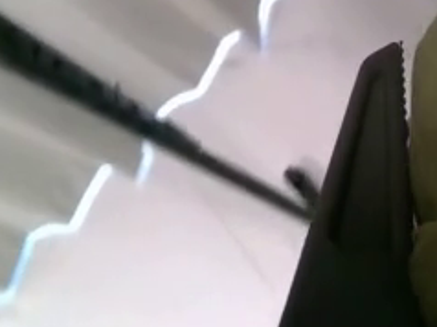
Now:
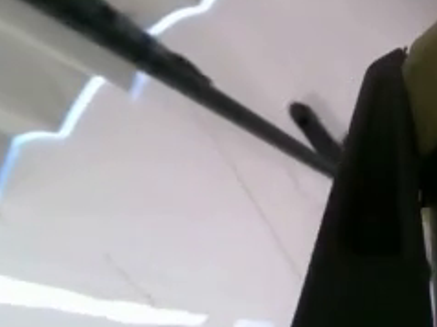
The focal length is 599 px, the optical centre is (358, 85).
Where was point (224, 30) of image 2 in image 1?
[221, 109]
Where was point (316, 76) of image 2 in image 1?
[307, 140]
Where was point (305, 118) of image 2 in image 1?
[300, 180]
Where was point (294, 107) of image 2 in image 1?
[290, 172]
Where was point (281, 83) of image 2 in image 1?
[277, 151]
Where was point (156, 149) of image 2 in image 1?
[163, 230]
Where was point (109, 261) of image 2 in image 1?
out of view
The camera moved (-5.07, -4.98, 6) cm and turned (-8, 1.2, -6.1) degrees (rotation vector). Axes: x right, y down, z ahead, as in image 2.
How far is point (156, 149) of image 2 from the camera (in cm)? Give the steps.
Same point in image 1: (163, 230)
Lens distortion: small
With the camera's turn undone = (163, 230) rotated by (8, -1.2, 6.1) degrees = (144, 123)
Disparity in y = 123 − 149 = -26 px
Pixels from centre = 123 − 85 = 38 px
Depth = (focal length × move down − pixels from centre × move ahead) ÷ disparity = (599 × (-4.98) − 38 × 6) ÷ (-26) = (-2983.02 − 228) ÷ (-26) = -3211.02 ÷ (-26) = 123.5 cm
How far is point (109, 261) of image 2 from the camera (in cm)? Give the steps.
Same point in image 1: out of view, so can't triangulate
Depth by eye ≈ 117.8 cm
